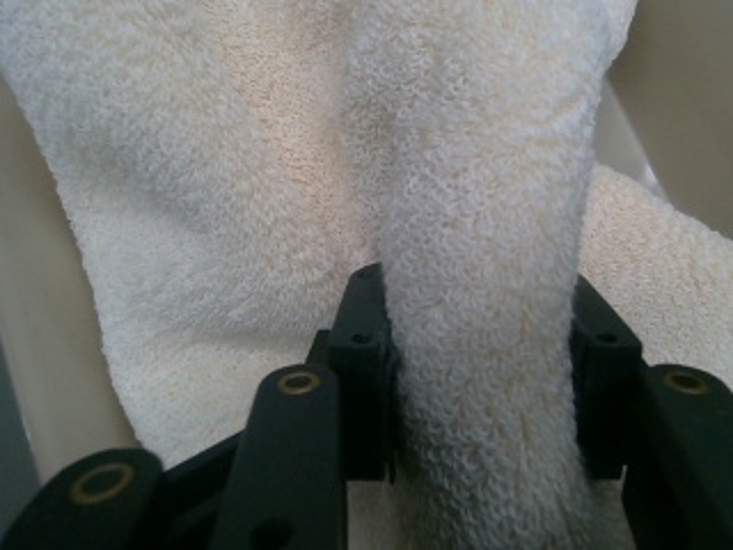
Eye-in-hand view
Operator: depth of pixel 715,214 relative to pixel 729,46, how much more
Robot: 2.6 cm
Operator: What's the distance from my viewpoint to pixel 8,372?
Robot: 9.8 cm
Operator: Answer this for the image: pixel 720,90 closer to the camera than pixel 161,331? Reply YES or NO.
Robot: NO
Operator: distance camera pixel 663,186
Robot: 17.2 cm
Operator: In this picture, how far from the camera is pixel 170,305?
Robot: 10.7 cm
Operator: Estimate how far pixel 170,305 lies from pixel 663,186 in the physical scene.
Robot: 16.7 cm
